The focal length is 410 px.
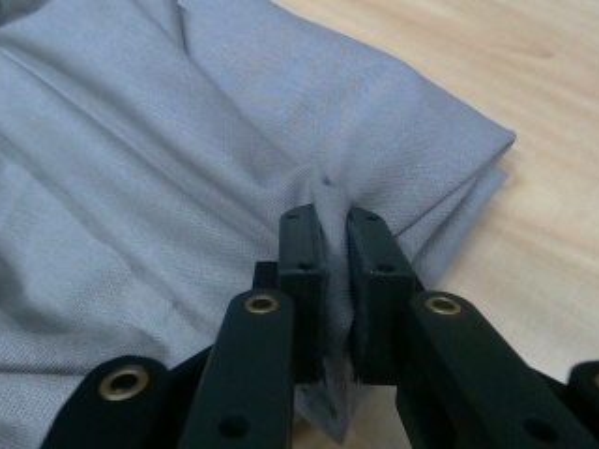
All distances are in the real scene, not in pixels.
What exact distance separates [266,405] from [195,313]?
0.047 metres

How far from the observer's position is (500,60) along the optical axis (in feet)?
0.536

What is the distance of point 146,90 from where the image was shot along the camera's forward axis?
12.7cm

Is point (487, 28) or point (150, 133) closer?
point (150, 133)

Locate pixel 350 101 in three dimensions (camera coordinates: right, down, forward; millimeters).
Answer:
(16, -38, 125)

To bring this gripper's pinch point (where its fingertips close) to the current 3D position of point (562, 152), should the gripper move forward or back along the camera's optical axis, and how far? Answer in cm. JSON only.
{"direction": "forward", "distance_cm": 3.0}

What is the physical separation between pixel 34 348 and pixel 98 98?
84 millimetres

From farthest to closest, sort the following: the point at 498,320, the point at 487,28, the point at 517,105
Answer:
the point at 487,28
the point at 517,105
the point at 498,320

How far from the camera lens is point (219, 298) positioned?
9.3 cm

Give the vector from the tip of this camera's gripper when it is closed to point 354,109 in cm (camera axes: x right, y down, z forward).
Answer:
(1.1, -4.1, 1.1)

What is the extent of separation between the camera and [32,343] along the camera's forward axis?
9.1 centimetres

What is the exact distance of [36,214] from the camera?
0.373 ft

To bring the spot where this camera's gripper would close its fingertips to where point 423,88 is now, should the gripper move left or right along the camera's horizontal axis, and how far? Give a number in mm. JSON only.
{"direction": "right", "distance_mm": 34}

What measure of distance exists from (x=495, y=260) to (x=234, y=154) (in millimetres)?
84

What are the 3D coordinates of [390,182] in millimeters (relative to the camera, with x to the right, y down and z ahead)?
(24, -11, 107)

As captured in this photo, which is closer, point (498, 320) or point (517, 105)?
point (498, 320)

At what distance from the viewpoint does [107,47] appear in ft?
0.461

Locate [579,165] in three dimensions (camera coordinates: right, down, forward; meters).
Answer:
(0.095, -0.020, 0.140)

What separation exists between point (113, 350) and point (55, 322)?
0.018 meters

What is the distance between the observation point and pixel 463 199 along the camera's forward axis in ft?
0.352

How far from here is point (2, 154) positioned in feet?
0.426

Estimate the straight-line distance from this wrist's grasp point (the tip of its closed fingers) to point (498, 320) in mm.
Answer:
55

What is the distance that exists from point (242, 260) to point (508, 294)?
7.8cm

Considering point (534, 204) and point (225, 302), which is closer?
point (225, 302)

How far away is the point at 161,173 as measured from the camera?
11.5 cm

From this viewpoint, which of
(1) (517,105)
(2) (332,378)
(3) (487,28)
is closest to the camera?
(2) (332,378)
